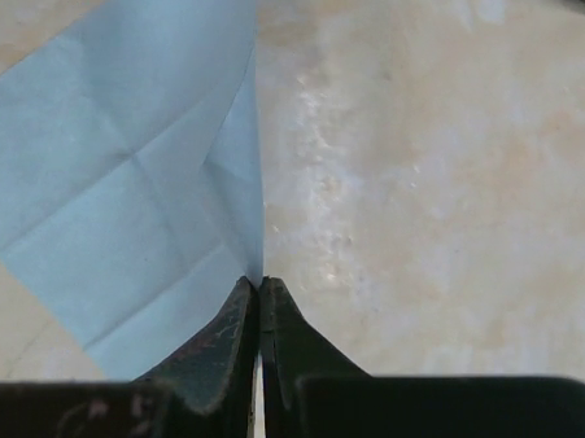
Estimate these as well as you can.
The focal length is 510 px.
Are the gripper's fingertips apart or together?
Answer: The fingertips are together, pinching the edge of the fabric.
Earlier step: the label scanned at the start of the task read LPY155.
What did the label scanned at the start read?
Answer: It read LPY155.
the depth at the point at [445, 200] in cm?
Answer: about 21.7 cm
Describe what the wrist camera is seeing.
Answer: A black two-fingered gripper reaches in from the bottom of the view and meets the edge of a light blue cloth. The cloth has visible crease lines and covers much of the left side. Beneath it is a mottled beige surface, which is bare on the right.
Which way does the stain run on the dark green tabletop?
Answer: The surface isn't dark green; it is a mottled beige and cream.
